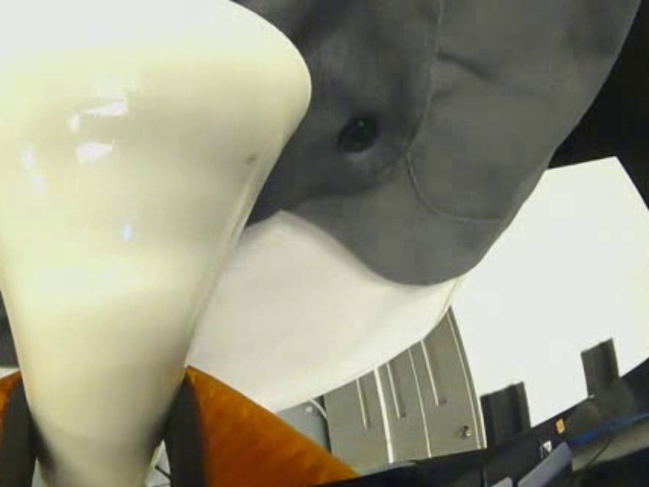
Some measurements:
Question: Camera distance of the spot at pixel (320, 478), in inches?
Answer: 3.6 inches.

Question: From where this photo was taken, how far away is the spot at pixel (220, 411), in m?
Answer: 0.118 metres.

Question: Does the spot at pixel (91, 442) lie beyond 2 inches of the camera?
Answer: Yes.

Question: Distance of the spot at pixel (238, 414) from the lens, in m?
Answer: 0.117 metres.

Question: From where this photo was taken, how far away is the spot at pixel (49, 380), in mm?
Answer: 102 millimetres.

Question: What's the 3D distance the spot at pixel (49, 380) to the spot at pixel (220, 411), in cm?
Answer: 4.4 centimetres.

